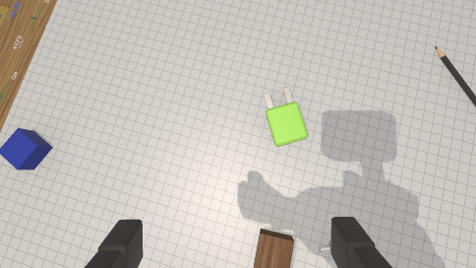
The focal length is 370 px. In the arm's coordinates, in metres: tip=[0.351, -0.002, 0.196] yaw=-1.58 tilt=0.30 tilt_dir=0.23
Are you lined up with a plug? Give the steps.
Plug: pixel (285, 120)
Going straight down, the gripper lands at: (254, 196)
Gap right in the picture ≈ 0.035 m
Gap up in the picture ≈ 0.077 m
Picture right, in the arm's axes = (cos(yaw), sin(yaw)) = (cos(-1.58), sin(-1.58)) = (-0.009, -1.000)
Picture up, in the arm's axes = (-sin(yaw), cos(yaw)) = (1.000, -0.009)
Move = gap right × picture right + gap up × picture up = 0.035 × (-0.009, -1.000) + 0.077 × (1.000, -0.009) = (0.077, -0.036) m
Target = tip + move = (0.351, -0.002) + (0.077, -0.036) = (0.428, -0.038) m
Length of the move = √(0.077² + (-0.036)²) = 0.085 m
Lined up (within 0.02 m)? 0.085 ≥ 0.02, so no
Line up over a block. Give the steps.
Block: pixel (273, 253)
Going straight down, the gripper lands at: (254, 196)
Gap right in the picture ≈ 0.018 m
Gap up in the picture ≈ -0.049 m
Picture right, in the arm's axes = (cos(yaw), sin(yaw)) = (cos(-1.58), sin(-1.58)) = (-0.009, -1.000)
Picture up, in the arm's axes = (-sin(yaw), cos(yaw)) = (1.000, -0.009)
Move = gap right × picture right + gap up × picture up = 0.018 × (-0.009, -1.000) + (-0.049) × (1.000, -0.009) = (-0.049, -0.018) m
Target = tip + move = (0.351, -0.002) + (-0.049, -0.018) = (0.302, -0.020) m
Length of the move = √((-0.049)² + (-0.018)²) = 0.052 m
Lined up before moving (within 0.02 m)? 0.052 ≥ 0.02, so no
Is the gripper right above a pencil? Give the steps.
Pencil: pixel (464, 86)
Going straight down, the gripper lands at: (254, 196)
Gap right in the picture ≈ 0.228 m
Gap up in the picture ≈ 0.113 m
Picture right, in the arm's axes = (cos(yaw), sin(yaw)) = (cos(-1.58), sin(-1.58)) = (-0.009, -1.000)
Picture up, in the arm's axes = (-sin(yaw), cos(yaw)) = (1.000, -0.009)
Move = gap right × picture right + gap up × picture up = 0.228 × (-0.009, -1.000) + 0.113 × (1.000, -0.009) = (0.111, -0.229) m
Target = tip + move = (0.351, -0.002) + (0.111, -0.229) = (0.462, -0.231) m
Length of the move = √(0.111² + (-0.229)²) = 0.254 m
Lined up (within 0.02 m)? 0.254 ≥ 0.02, so no
